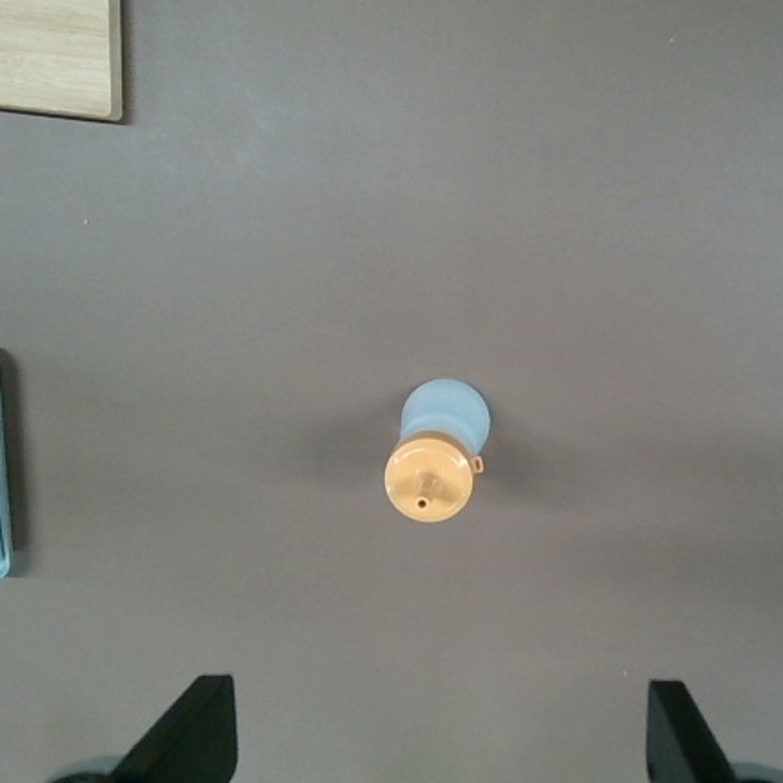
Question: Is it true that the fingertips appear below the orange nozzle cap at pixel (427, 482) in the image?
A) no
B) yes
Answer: B

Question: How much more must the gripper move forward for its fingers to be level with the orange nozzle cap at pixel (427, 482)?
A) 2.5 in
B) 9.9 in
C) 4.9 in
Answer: B

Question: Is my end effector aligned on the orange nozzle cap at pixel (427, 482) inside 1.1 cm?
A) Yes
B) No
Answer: B

